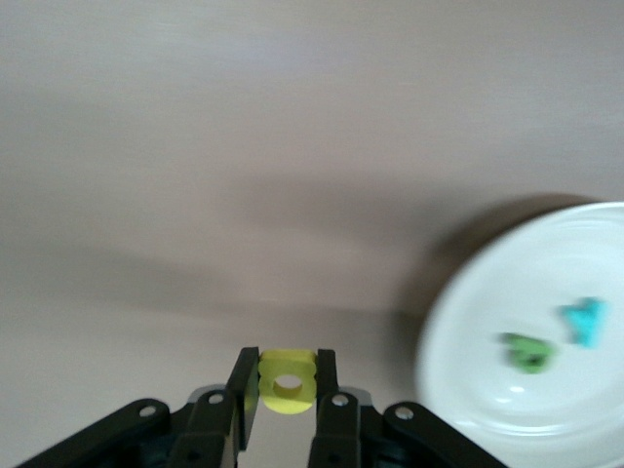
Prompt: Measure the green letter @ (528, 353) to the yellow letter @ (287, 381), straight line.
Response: The estimated distance from the yellow letter @ (287, 381) to the green letter @ (528, 353) is 17.7 centimeters.

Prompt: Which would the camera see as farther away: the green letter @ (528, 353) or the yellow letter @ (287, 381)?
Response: When the green letter @ (528, 353) and the yellow letter @ (287, 381) are compared by camera distance, the farther is the green letter.

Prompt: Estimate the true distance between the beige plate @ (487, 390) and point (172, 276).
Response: The Euclidean distance from the beige plate @ (487, 390) to point (172, 276) measures 22.6 centimeters.

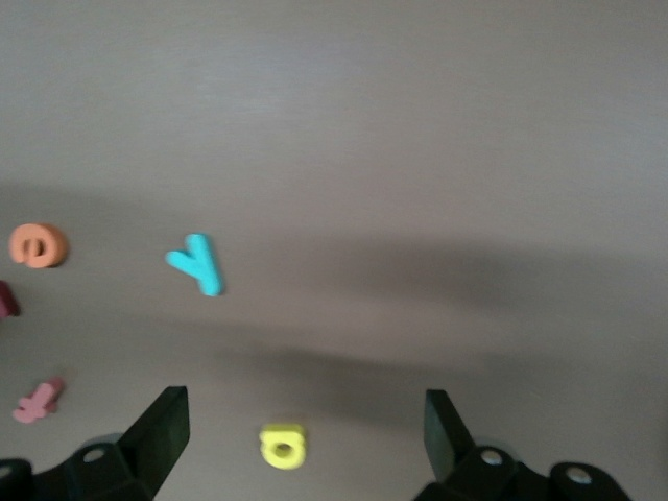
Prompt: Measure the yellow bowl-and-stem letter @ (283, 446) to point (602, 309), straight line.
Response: The estimated distance from point (602, 309) to the yellow bowl-and-stem letter @ (283, 446) is 20.0 centimeters.

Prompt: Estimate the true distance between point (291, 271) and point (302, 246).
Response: The Euclidean distance from point (291, 271) to point (302, 246) measures 1.5 centimeters.

